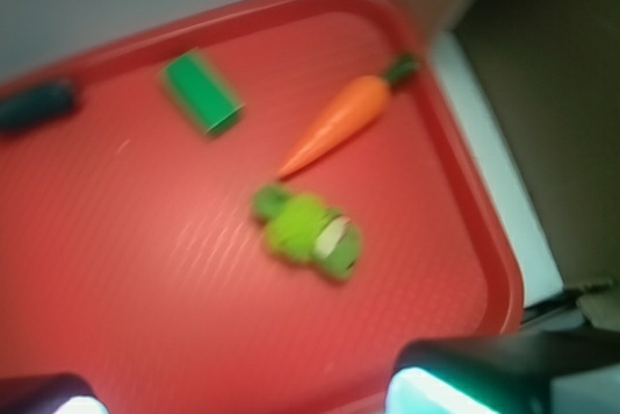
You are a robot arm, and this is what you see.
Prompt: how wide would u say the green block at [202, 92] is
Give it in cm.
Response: 3.4 cm

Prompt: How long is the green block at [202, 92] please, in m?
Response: 0.066 m

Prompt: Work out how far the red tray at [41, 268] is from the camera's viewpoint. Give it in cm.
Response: 26.8 cm

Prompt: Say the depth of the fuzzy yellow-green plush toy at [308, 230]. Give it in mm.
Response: 243 mm

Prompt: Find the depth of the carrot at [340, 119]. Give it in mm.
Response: 263 mm

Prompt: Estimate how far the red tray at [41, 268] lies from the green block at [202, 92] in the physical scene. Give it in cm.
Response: 17.1 cm

